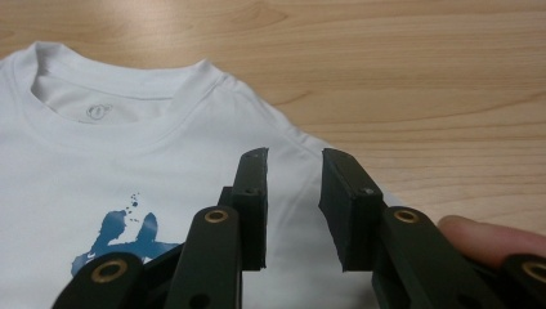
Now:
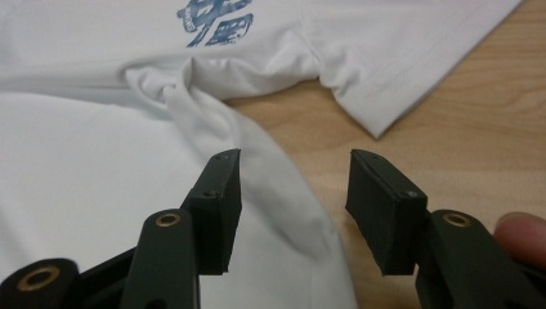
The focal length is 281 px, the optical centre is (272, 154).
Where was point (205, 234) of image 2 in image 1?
on the gripper
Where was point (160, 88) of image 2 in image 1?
hidden
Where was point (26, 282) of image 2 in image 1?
on the gripper
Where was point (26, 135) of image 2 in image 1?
out of view
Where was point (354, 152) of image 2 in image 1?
on the gripper
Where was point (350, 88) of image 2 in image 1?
hidden
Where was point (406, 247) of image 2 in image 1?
on the gripper
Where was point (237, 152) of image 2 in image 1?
on the gripper
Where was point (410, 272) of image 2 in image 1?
on the gripper
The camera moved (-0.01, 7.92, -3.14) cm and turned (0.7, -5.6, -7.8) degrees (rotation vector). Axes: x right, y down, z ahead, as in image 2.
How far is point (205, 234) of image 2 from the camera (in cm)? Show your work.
Same point in image 1: it moves with the camera, so can't triangulate
Depth ~ 7.3 cm
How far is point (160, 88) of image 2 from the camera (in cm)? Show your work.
Same point in image 1: hidden, so can't triangulate
Depth ~ 16.1 cm
